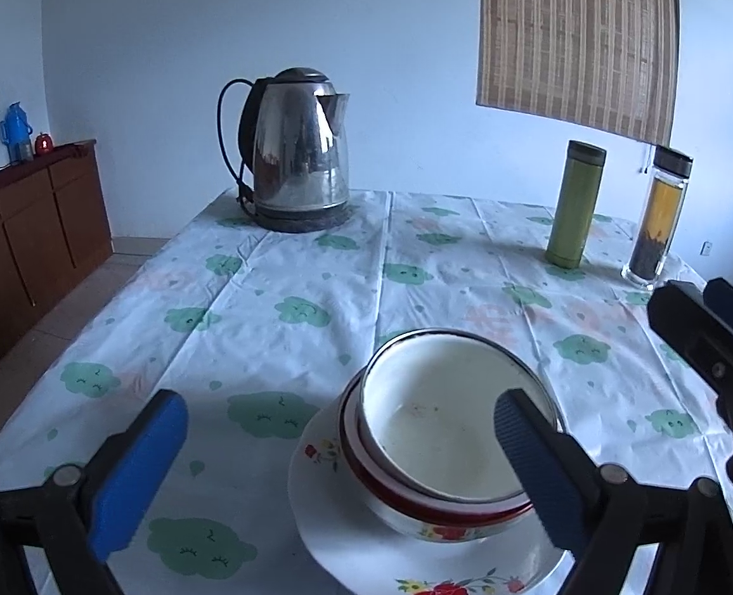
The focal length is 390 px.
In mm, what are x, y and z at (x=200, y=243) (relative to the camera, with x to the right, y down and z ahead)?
(-246, -79, 534)

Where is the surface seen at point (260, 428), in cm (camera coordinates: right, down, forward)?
(-7.9, 10.0, 27.4)

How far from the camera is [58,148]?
156.4 centimetres

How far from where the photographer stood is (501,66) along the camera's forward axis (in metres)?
1.518

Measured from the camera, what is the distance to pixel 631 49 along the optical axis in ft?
4.336

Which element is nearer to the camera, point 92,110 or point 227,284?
point 227,284

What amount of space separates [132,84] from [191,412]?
2130 millimetres

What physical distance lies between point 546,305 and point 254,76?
5.692 ft

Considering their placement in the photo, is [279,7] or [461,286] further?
[279,7]

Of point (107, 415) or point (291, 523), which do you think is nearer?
point (291, 523)

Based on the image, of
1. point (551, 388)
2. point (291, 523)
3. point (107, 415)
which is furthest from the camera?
point (551, 388)

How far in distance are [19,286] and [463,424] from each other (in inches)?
83.10

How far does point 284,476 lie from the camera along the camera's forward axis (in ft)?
0.793

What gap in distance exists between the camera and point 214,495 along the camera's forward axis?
0.724 ft

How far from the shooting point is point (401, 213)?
0.664 m

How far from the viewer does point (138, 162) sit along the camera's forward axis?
72.85 inches

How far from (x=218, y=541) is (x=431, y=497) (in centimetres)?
14.4

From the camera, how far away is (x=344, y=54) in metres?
1.510

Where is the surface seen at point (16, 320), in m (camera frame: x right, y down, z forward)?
(-1.732, 0.135, 1.339)

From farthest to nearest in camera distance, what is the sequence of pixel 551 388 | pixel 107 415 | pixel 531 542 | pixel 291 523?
pixel 551 388
pixel 107 415
pixel 291 523
pixel 531 542

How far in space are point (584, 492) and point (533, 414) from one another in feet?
0.111

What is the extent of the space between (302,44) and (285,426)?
5.785 feet

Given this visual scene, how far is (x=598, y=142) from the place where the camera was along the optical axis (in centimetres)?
160.9
